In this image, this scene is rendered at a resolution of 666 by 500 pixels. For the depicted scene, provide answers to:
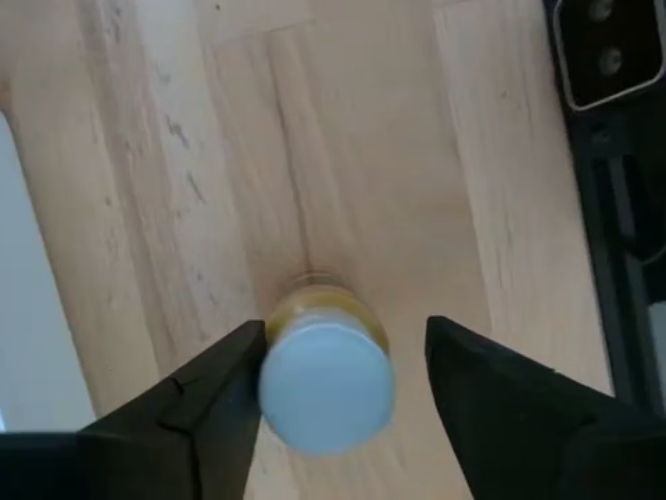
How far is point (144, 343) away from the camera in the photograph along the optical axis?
0.595 ft

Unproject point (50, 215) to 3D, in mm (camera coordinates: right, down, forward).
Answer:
(-117, -14, 178)

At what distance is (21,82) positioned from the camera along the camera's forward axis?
0.176m

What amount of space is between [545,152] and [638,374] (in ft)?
0.334

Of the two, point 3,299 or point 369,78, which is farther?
point 369,78

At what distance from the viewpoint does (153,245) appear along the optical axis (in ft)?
0.593

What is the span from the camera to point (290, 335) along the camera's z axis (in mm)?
90

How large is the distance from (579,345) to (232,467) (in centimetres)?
16.8

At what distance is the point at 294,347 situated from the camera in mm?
89

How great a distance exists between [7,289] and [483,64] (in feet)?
0.651

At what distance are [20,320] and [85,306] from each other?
0.034 meters

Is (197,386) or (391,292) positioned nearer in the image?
(197,386)

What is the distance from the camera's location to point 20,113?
176 mm

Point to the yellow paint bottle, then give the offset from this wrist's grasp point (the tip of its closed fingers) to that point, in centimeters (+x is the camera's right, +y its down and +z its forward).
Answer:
(323, 364), offset (-0.4, 0.3, -2.0)

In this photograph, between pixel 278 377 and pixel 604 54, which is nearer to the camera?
pixel 278 377

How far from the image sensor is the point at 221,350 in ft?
0.278

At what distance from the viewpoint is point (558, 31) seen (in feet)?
0.599

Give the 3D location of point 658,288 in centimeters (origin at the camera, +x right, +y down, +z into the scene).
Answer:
(13.6, 1.6, 19.6)
